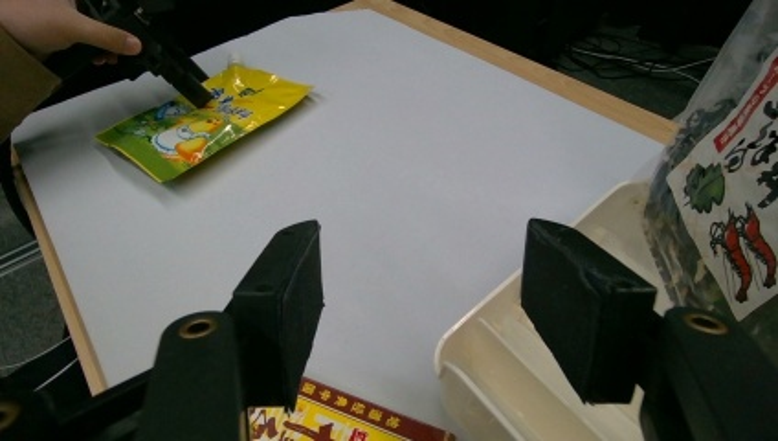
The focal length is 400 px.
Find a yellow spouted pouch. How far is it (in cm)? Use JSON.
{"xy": [173, 135], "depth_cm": 40.7}
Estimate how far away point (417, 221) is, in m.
0.35
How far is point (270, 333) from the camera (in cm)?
6.9
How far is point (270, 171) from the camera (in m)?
0.40
